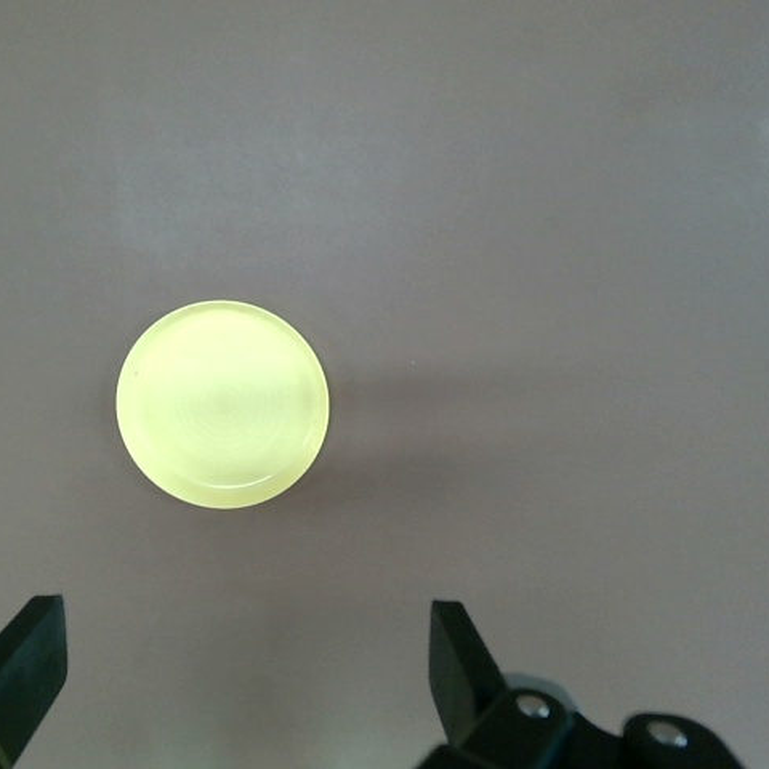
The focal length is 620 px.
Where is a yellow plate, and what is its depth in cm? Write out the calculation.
Pixel: (220, 393)
Edge pixels: (117, 404), (327, 404)
Size in the image = 327 - 117 = 210 px
Real size ~ 18.6 cm
Depth = focal length * real size / size in the image = 620 * 18.6 / 210 = 54.9 cm
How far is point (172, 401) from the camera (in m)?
0.56
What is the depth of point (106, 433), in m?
0.56
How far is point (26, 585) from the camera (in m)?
0.59
